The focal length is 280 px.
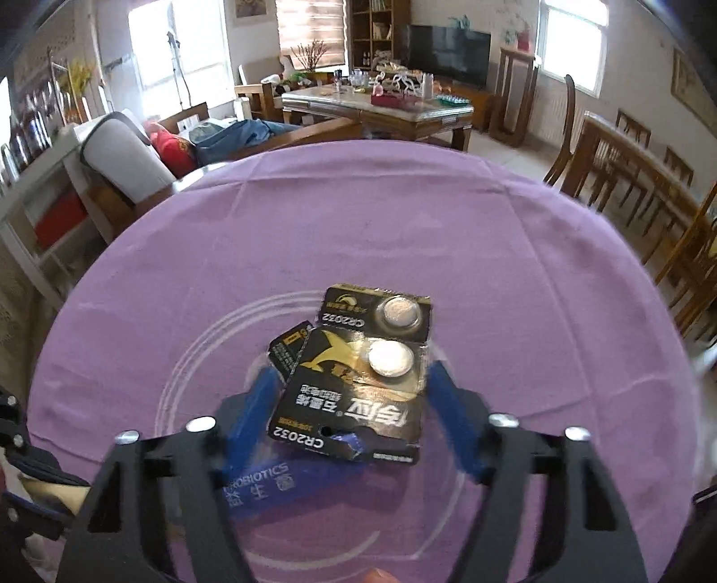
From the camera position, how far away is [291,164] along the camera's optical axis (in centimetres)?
27.2

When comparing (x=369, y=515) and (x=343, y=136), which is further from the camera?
(x=343, y=136)

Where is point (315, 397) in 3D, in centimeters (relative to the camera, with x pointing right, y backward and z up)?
(-1.4, -10.0, -3.7)

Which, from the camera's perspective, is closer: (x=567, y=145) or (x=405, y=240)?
(x=405, y=240)

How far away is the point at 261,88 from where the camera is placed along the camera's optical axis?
2.027m

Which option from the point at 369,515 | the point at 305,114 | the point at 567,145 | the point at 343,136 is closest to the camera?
the point at 369,515

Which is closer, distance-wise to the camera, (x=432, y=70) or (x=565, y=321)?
(x=565, y=321)

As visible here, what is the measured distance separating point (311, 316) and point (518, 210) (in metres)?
0.212

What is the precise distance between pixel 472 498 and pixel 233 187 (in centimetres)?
31.5

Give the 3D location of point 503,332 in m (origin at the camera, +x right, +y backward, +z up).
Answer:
(0.089, -0.146, -0.019)

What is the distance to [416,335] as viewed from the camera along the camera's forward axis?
0.115 metres

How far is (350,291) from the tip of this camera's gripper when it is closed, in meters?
0.041

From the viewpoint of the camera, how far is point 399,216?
21.2cm

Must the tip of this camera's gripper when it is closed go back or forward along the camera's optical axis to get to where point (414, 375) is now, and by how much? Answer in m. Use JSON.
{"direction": "back", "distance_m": 0.024}

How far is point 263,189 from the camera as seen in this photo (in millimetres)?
245

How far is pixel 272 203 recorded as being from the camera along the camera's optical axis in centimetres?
23.0

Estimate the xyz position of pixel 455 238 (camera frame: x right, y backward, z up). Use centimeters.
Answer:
(7.8, -19.6, 4.6)

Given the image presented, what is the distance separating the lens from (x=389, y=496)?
9.7cm

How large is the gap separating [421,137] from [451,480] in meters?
1.702

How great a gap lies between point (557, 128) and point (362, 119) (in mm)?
2365

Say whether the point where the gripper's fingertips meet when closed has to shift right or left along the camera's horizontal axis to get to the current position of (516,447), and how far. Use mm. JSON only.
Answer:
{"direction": "right", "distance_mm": 45}

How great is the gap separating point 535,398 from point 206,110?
302.6cm

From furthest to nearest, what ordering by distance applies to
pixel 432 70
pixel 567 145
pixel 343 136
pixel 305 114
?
pixel 432 70, pixel 305 114, pixel 567 145, pixel 343 136

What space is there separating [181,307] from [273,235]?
3.45 inches

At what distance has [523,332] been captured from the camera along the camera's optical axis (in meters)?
0.144

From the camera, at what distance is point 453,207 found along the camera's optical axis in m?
0.220

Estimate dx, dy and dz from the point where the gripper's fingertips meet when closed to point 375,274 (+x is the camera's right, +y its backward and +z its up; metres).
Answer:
(0.013, -0.046, 0.053)
